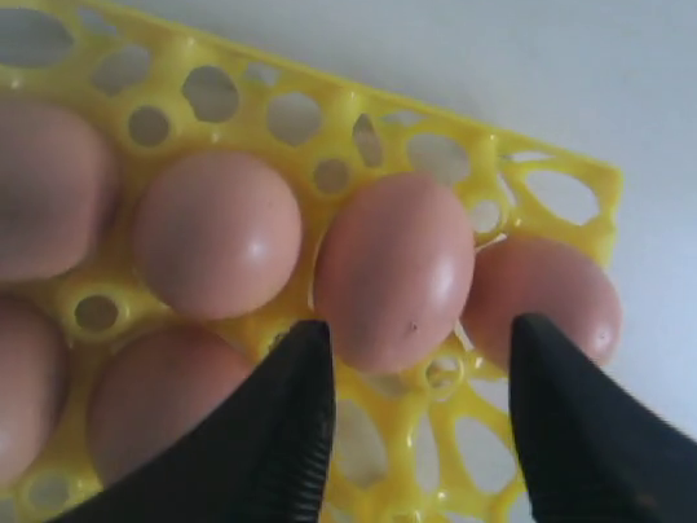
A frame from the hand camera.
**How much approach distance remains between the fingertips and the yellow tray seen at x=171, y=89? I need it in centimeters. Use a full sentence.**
Measured along the approach axis, the fingertips are short of the yellow tray seen at x=171, y=89 by 6.4 cm.

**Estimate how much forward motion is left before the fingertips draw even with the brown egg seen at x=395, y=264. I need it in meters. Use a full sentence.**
The brown egg seen at x=395, y=264 lies ahead of the gripper tips, along the gripper axis, by 0.033 m.

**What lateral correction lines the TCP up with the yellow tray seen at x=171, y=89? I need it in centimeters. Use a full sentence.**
Taken left-right from the claw, the yellow tray seen at x=171, y=89 is located 6.3 cm to the left.

